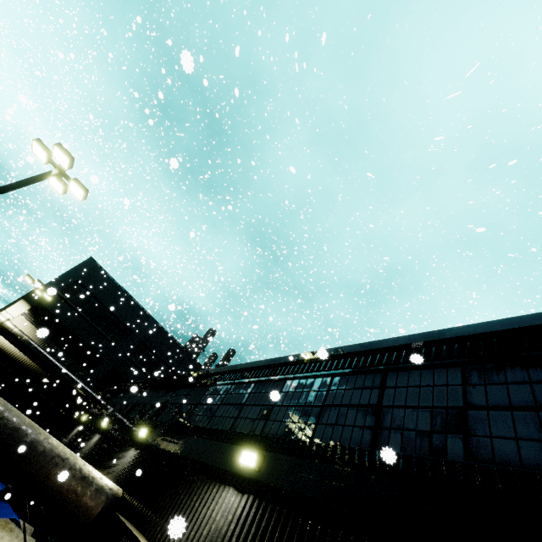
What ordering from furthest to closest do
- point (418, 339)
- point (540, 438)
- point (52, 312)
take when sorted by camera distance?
point (52, 312) → point (418, 339) → point (540, 438)

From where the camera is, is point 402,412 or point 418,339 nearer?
point 402,412

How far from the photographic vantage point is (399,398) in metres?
4.33

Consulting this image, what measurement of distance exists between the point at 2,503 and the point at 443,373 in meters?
12.8

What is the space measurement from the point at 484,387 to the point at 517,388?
0.35m

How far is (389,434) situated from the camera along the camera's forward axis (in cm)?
398

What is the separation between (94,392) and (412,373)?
25.4 m

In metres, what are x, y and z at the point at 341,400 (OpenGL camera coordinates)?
(1.32, -2.43, -5.07)

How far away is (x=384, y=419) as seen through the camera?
4.22 meters

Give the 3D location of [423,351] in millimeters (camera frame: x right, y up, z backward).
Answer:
(2559, -1347, -4562)

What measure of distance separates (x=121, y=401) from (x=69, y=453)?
9967mm

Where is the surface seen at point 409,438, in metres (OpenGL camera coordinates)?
(1.92, -2.32, -3.76)

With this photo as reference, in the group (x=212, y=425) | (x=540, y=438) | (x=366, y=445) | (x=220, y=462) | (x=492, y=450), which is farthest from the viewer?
(x=212, y=425)

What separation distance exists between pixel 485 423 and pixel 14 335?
89.0ft

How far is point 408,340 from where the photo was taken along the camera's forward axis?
4.77m

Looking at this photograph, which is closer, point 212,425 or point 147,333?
point 212,425

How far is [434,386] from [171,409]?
9.21 m

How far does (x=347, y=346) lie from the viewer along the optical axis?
570 cm

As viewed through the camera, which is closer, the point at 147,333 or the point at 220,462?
the point at 220,462

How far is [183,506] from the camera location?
5422 millimetres

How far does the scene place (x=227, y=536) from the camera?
13.9 feet

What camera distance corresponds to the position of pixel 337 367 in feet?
18.5

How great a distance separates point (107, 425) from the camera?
1321 centimetres
